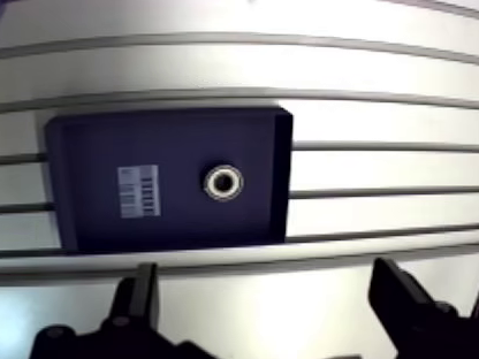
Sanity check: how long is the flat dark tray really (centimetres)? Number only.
21.0
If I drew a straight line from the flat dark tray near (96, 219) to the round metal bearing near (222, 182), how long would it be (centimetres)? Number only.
12.3
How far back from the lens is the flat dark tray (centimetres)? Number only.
41.2
